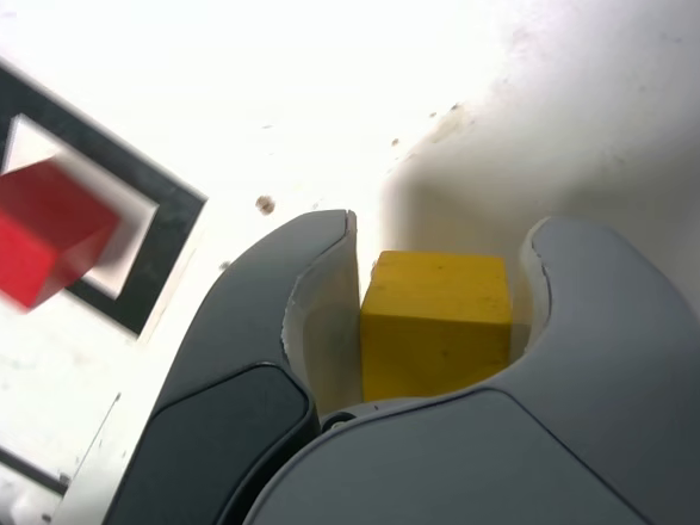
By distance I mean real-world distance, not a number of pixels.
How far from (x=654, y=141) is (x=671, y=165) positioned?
1.1cm

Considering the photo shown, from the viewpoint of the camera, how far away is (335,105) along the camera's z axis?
16.9cm

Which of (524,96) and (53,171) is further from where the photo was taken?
(53,171)

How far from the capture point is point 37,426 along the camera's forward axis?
0.306 m

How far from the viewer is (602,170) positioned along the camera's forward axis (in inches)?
6.30

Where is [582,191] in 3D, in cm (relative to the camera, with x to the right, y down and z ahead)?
(8.4, -2.5, 16.5)

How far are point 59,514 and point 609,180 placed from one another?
42.8cm

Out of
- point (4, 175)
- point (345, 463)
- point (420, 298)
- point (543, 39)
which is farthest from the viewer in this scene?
point (4, 175)

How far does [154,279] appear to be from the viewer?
22.6 cm

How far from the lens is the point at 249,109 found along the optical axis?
0.581ft

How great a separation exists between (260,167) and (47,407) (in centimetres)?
22.8

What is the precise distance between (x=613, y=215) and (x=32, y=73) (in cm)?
23.4

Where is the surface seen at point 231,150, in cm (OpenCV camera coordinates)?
(-4.7, -4.5, 18.6)

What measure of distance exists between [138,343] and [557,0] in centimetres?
24.1

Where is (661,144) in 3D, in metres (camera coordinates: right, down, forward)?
(0.104, -0.039, 0.153)

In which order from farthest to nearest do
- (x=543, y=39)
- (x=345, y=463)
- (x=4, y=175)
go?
(x=4, y=175) → (x=543, y=39) → (x=345, y=463)

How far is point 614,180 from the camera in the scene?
0.161m

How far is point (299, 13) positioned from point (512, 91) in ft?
0.252

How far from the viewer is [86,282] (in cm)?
23.7

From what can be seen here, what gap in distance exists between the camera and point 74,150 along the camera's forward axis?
0.202 metres

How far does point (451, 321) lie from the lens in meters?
0.117

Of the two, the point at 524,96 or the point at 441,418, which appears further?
the point at 524,96

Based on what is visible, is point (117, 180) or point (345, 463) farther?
point (117, 180)
